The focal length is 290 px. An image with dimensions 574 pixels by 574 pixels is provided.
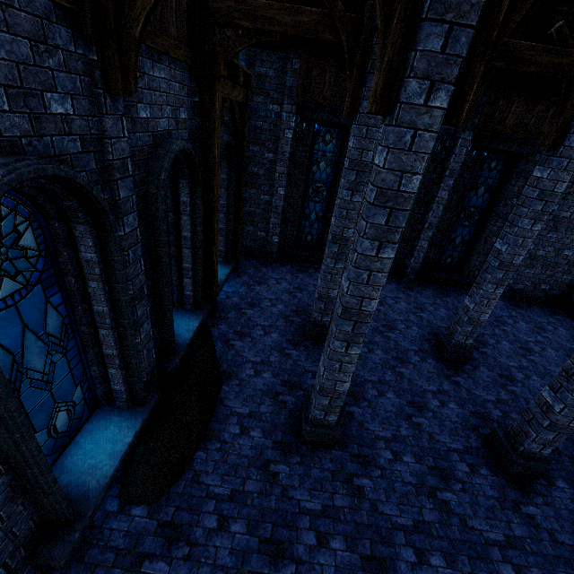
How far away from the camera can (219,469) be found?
16.2ft

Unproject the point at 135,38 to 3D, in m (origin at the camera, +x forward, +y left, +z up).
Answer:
(3.02, 1.59, 2.62)

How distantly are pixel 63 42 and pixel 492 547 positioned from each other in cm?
851

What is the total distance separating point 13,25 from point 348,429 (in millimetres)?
7082

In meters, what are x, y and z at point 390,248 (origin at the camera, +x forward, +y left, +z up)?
(3.57, -1.29, 0.47)

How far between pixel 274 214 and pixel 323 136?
3.29 meters

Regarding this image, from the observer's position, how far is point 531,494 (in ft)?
17.4

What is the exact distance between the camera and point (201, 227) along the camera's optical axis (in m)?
6.52

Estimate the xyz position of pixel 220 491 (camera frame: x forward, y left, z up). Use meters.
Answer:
(4.66, 1.09, -3.32)

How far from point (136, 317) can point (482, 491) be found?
22.6 feet

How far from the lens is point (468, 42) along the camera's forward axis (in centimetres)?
258

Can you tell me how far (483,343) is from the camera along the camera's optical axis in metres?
9.28

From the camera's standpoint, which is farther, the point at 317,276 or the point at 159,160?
the point at 317,276

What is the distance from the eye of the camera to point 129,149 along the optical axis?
154 inches

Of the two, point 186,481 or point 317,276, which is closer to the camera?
point 186,481

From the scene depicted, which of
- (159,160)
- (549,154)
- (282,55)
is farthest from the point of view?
(282,55)

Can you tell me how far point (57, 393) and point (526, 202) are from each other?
918 cm

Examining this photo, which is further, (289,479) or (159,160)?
(289,479)

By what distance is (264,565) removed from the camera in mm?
3967

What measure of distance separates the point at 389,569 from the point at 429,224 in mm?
10313

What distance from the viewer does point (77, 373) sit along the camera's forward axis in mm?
4207

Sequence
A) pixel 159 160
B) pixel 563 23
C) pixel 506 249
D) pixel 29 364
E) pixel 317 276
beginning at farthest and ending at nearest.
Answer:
pixel 317 276, pixel 506 249, pixel 563 23, pixel 159 160, pixel 29 364

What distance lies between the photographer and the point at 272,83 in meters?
9.35
